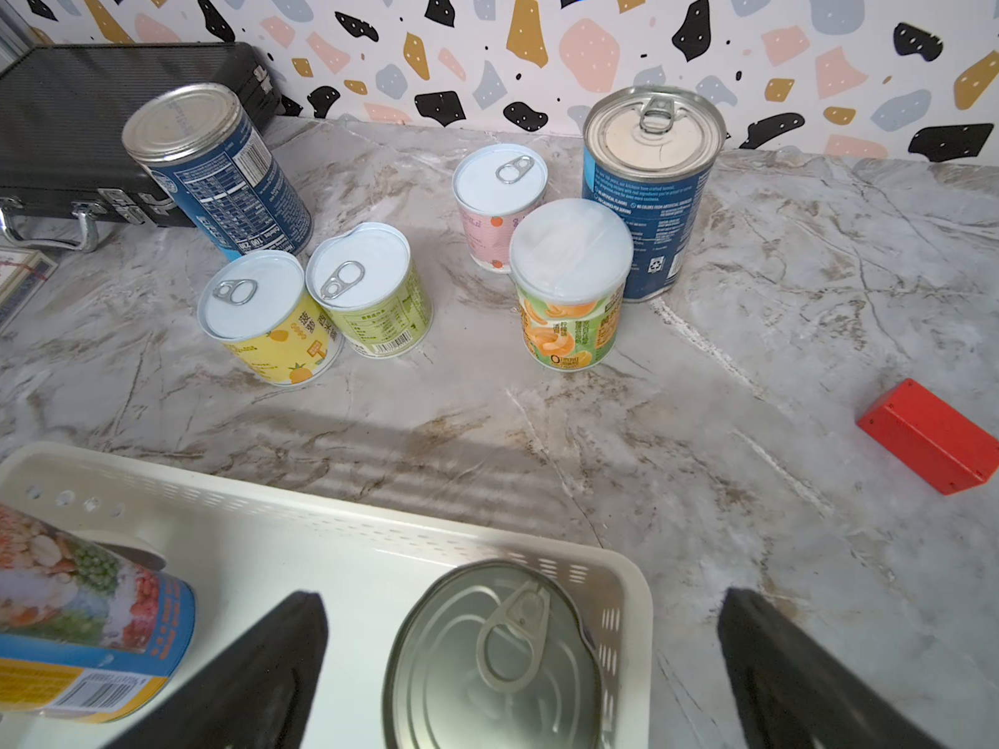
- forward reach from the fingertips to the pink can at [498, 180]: 0.293 m
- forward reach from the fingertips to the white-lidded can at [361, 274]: 0.228 m
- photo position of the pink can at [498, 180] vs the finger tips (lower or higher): higher
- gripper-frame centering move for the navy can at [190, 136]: left: 0.245 m, up: 0.094 m
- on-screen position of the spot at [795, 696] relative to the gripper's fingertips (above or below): below
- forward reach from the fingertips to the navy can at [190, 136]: 0.278 m
